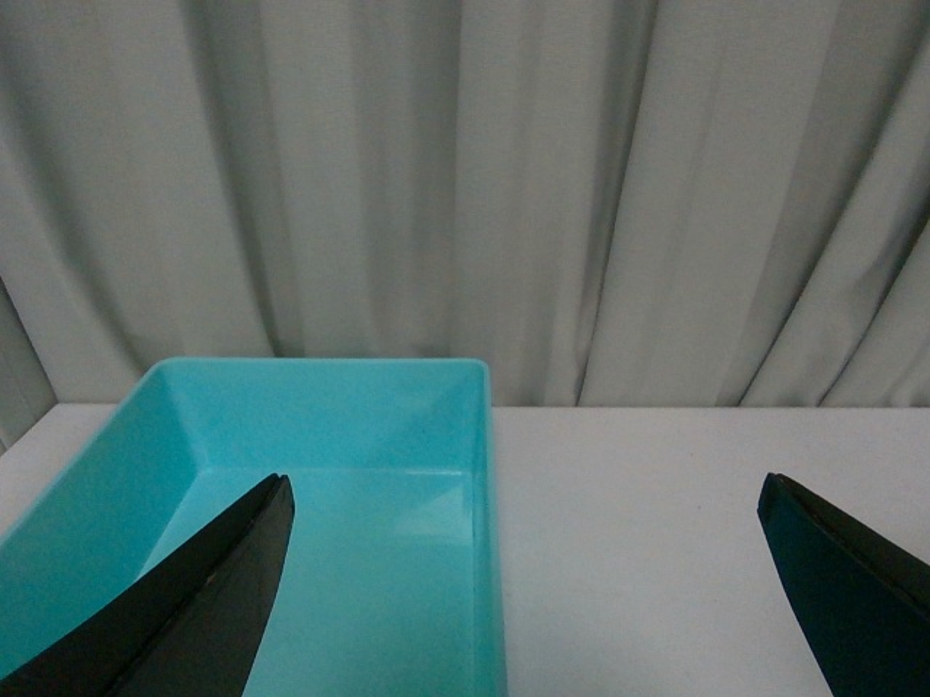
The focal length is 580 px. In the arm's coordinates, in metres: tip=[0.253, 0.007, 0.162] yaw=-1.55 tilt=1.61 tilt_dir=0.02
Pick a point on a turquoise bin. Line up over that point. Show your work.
Turquoise bin: at (388, 601)
Going straight down, the gripper lands: below the picture
Gap right in the picture ~ -0.052 m
Gap up in the picture ~ 0.175 m
Picture right, in the arm's axes = (cos(yaw), sin(yaw)) = (cos(-1.55), sin(-1.55)) = (0.021, -1.000)
Picture up, in the arm's axes = (-sin(yaw), cos(yaw)) = (1.000, 0.021)
Move = gap right * picture right + gap up * picture up = -0.052 * (0.021, -1.000) + 0.175 * (1.000, 0.021) = (0.174, 0.056) m
Goal = tip + move = (0.253, 0.007) + (0.174, 0.056) = (0.427, 0.063) m
Length of the move = sqrt(0.174**2 + 0.056**2) = 0.183 m
Lined up already (within 0.02 m)? 0.183 >= 0.02, so no
